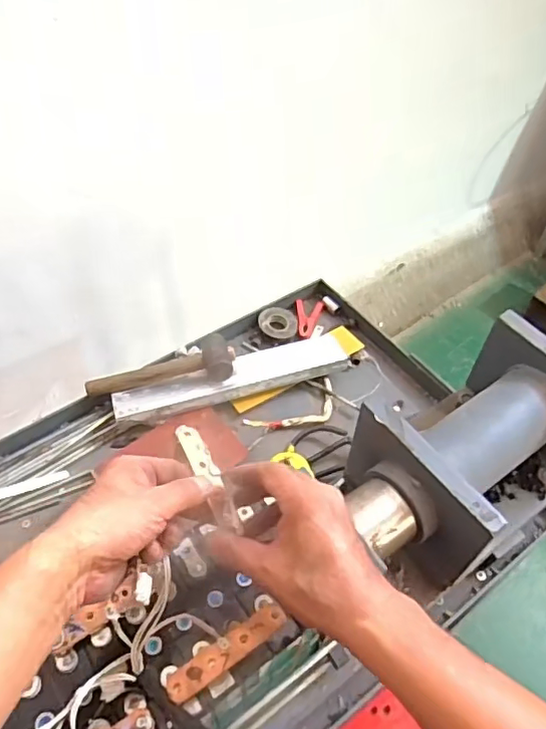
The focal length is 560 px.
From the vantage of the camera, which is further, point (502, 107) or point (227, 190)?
point (502, 107)

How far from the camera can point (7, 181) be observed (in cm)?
124.5

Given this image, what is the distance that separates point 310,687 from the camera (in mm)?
628

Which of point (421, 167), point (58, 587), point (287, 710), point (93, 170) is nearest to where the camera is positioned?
point (58, 587)

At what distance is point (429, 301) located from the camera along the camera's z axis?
212.2 cm

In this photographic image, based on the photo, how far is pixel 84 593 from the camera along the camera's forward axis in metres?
0.37

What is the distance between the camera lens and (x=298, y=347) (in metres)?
1.05

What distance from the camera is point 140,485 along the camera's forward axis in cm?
42.1

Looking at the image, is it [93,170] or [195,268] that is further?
[195,268]

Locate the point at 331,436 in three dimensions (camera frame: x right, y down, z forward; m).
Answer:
(0.098, 0.120, 0.944)

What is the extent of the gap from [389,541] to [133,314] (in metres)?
1.07

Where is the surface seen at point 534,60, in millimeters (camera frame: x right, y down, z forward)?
(845, -981, 1819)

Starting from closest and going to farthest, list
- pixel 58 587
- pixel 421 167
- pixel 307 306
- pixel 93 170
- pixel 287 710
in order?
pixel 58 587 → pixel 287 710 → pixel 307 306 → pixel 93 170 → pixel 421 167

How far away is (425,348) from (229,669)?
5.720ft

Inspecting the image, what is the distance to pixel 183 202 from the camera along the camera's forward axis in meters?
1.51

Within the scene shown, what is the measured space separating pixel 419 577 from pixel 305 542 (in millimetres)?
408

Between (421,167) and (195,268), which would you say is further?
(421,167)

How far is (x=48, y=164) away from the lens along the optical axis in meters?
1.29

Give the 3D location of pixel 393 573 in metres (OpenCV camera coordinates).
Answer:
(0.157, 0.271, 0.730)

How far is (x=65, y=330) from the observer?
1.45 m

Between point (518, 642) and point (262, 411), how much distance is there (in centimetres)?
98.0

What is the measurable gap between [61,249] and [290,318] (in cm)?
64.5

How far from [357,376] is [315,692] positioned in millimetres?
557
